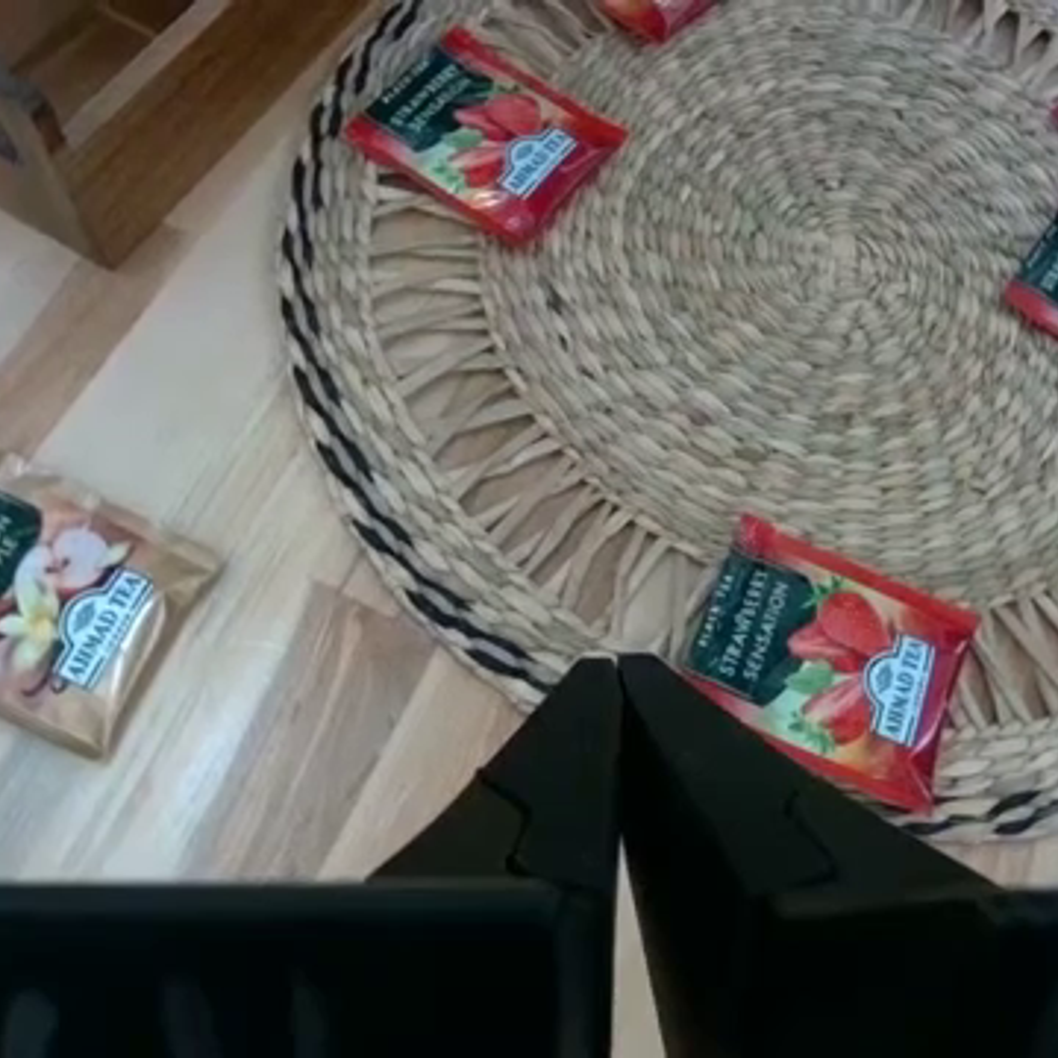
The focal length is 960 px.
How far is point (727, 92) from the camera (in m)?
0.348
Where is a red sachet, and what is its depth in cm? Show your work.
Pixel: (824, 653)
Edges: (701, 611), (941, 714)
Size in the image = sqrt((941 - 701)^2 + (714 - 611)^2) = 261 px
Actual size ≈ 7.2 cm
Depth = focal length * actual size / size in the image = 960 * 7.2 / 261 = 26.5 cm
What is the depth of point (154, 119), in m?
0.279
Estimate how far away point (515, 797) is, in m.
0.071
